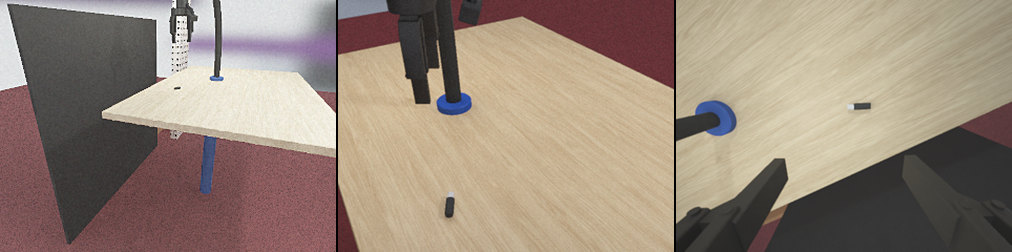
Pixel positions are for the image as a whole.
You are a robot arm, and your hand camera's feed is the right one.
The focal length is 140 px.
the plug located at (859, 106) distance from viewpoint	0.32 meters
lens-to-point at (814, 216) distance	0.83 meters
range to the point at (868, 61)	0.30 meters
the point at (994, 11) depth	0.27 meters
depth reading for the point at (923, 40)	0.29 meters
